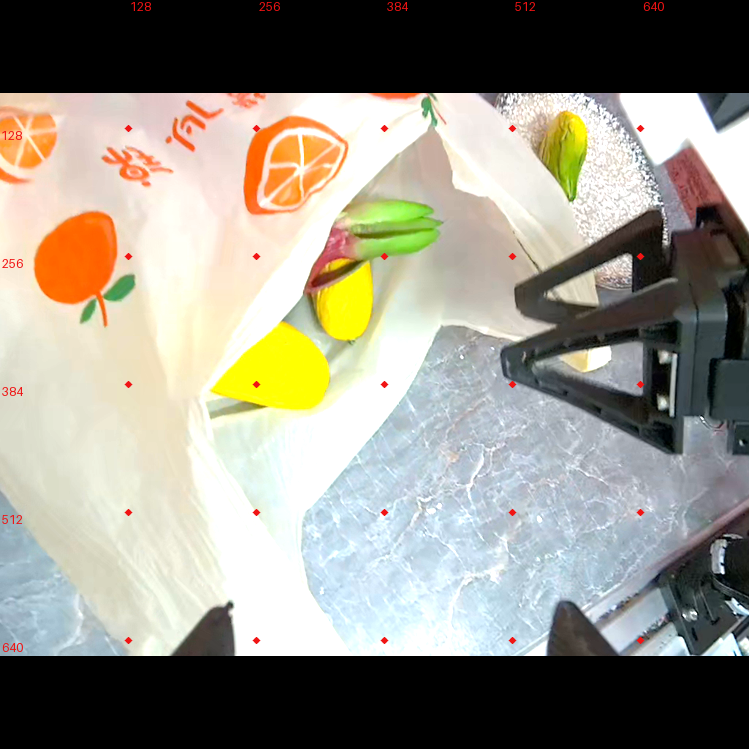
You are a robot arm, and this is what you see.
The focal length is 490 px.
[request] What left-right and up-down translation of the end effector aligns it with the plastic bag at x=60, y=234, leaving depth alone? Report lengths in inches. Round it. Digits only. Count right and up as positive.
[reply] (-6, 1)
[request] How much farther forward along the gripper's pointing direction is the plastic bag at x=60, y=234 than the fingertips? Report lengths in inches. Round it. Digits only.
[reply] 6
